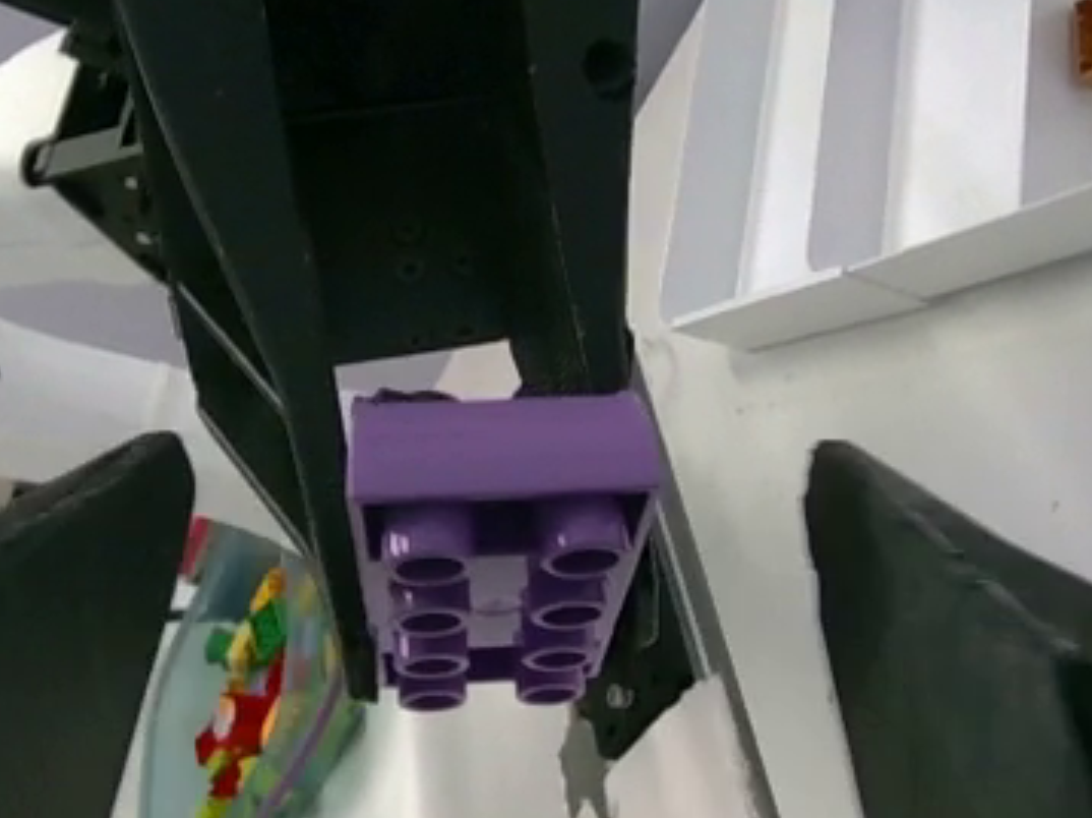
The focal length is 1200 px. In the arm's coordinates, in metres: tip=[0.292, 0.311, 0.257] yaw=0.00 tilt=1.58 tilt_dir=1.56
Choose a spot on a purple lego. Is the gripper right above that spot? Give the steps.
Purple lego: at (498, 538)
Going straight down, the gripper lands: right of the image
Offset right in the image ≈ 0.013 m (as if seen from straight overhead; perspective puts the point's pixel left of the landing spot)
Offset up in the image ≈ -0.019 m
Image right, in the arm's axes = (cos(yaw), sin(yaw)) = (cos(0.00), sin(0.00)) = (1.000, 0.000)
Image up, in the arm's axes = (-sin(yaw), cos(yaw)) = (0.000, 1.000)
Move = offset right · image right + offset up · image up = 0.013 · (1.000, 0.000) + (-0.019) · (0.000, 1.000) = (0.013, -0.019) m
Goal = tip + move = (0.292, 0.311) + (0.013, -0.019) = (0.305, 0.292) m
Length of the move = √(0.013² + (-0.019)²) = 0.023 m
Lined up (within 0.02 m)? 0.023 ≥ 0.02, so no
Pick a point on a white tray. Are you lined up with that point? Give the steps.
White tray: at (819, 242)
Going straight down, the gripper lands: right of the image
Offset right in the image ≈ -0.132 m
Offset up in the image ≈ 0.240 m
Image right, in the arm's axes = (cos(yaw), sin(yaw)) = (cos(0.00), sin(0.00)) = (1.000, 0.000)
Image up, in the arm's axes = (-sin(yaw), cos(yaw)) = (0.000, 1.000)
Move = offset right · image right + offset up · image up = -0.132 · (1.000, 0.000) + 0.240 · (0.000, 1.000) = (-0.132, 0.240) m
Goal = tip + move = (0.292, 0.311) + (-0.132, 0.240) = (0.160, 0.551) m
Length of the move = √((-0.132)² + 0.240²) = 0.274 m
Lined up (within 0.02 m)? 0.274 ≥ 0.02, so no
